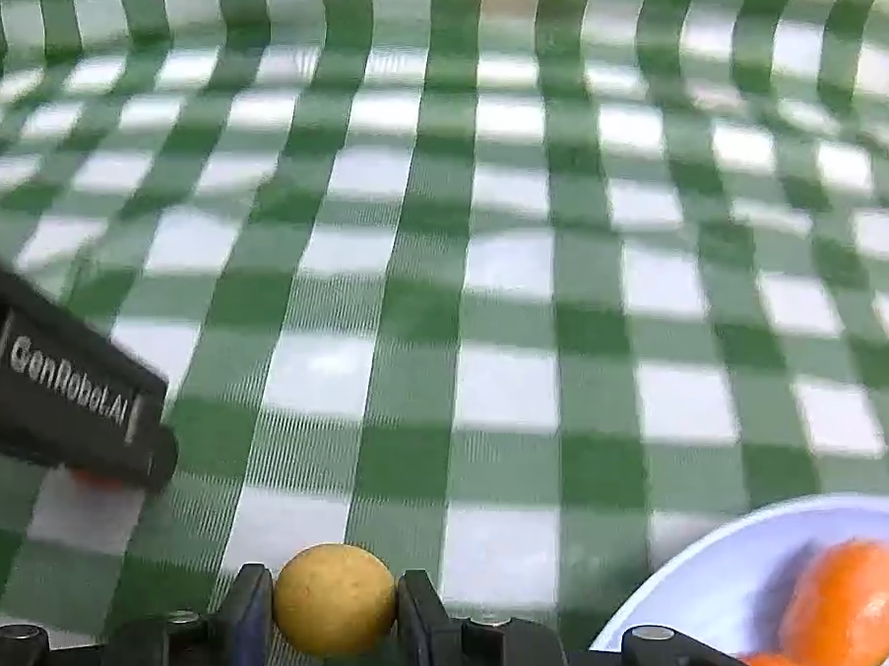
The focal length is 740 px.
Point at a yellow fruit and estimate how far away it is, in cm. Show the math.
Location: (334, 601)
Opposite edges: (334, 543), (334, 657)
Span in the image = 657 - 543 = 114 px
Physical span ≈ 2.2 cm
Distance = focal length × physical span / span in the image = 740 × 2.2 / 114 = 14.3 cm
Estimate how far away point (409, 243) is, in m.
0.283
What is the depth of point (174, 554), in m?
0.208
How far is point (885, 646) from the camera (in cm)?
14.2
